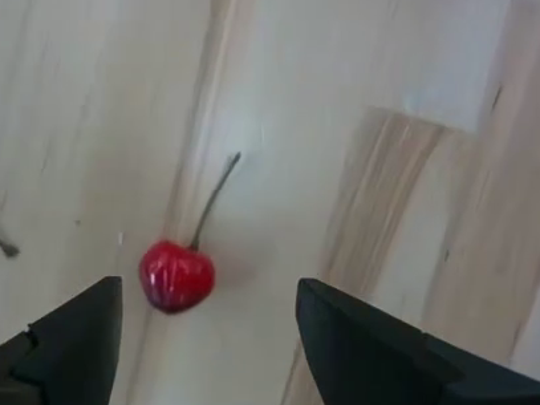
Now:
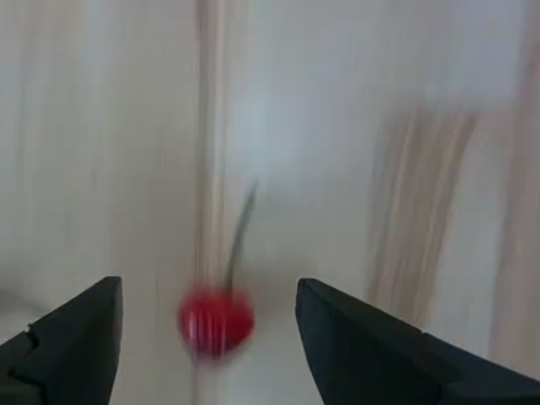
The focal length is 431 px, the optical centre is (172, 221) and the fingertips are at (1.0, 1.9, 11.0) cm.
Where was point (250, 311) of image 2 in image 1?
[213, 268]
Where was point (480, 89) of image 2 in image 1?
[447, 111]
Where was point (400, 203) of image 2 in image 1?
[364, 193]
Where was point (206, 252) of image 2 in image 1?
[179, 205]
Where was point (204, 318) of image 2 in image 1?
[168, 268]
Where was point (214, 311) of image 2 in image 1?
[179, 262]
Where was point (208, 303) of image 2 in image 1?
[174, 253]
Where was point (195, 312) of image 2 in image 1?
[160, 261]
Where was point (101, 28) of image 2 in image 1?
out of view
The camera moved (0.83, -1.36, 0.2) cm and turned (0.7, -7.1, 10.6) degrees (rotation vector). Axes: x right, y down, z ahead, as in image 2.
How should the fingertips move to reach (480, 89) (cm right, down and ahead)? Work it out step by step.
In image 1: (447, 111)
Lens distortion: small
Without the rotation = (447, 111) rotated by (-0.7, 7.1, -10.6) degrees = (500, 49)
Disparity in y = 49 - 89 = -40 px
Pixels from centre = 49 - 221 = -172 px
Depth = (focal length · move down - pixels from centre · move ahead) / disparity = (431 · (-1.36) - (-172) · 0.2) / (-40) = (-586.16 - (-34.4)) / (-40) = -551.76 / (-40) = 13.8 cm
Right of the camera ≈ 10.0 cm
Down from the camera ≈ -4.3 cm
From the fingertips = (right, down, depth) - fingertips = (10.0, -4.3, 13.8) - (1.0, 1.9, 11.0) = (9.0, -6.2, 2.8) cm
If I closed now, would that point be between the fingertips? no
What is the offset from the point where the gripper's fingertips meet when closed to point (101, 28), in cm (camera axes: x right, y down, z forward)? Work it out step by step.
In image 1: out of view, so can't triangulate
Depth ≈ 13.9 cm
Right of the camera = (x - centre x) · depth / focal length = (101 - 172) · 13.9 / 431 = -2.3 cm
Down from the camera = (y - centre y) · depth / focal length = (28 - 221) · 13.9 / 431 = -6.2 cm
From the fingertips = (right, down, depth) - fingertips = (-2.3, -6.2, 13.9) - (1.0, 1.9, 11.0) = (-3.3, -8.1, 2.9) cm
If I closed now, would that point be between the fingertips? no
